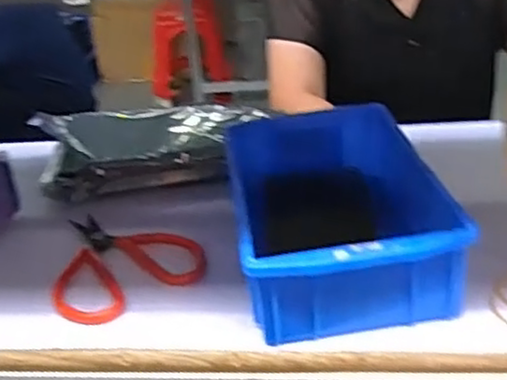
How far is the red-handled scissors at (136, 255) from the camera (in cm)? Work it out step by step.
Edges: (58, 276), (205, 275)
True size across the line of sight ≈ 10.6 cm
Size in pixels = √((205 − 58)² + (276 − 275)²) = 147 px
Focal length ≈ 690 px
Distance = focal length × true size ÷ size in pixels = 690 × 10.6 ÷ 147 = 49.8 cm
